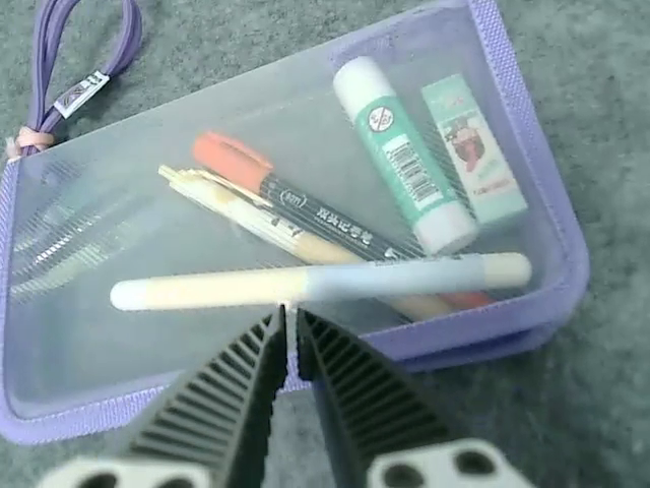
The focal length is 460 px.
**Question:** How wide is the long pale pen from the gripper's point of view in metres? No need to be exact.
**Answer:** 0.01

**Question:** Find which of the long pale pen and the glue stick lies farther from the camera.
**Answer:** glue stick

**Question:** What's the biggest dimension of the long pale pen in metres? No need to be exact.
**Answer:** 0.15

